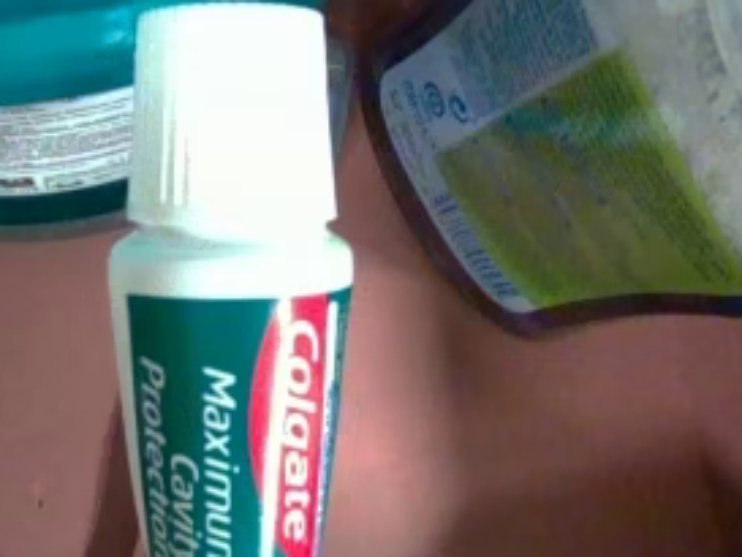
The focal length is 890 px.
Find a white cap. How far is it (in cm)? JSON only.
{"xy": [232, 137], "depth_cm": 6.9}
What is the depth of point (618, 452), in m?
0.214
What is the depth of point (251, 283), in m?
0.069
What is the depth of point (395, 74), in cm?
17.7
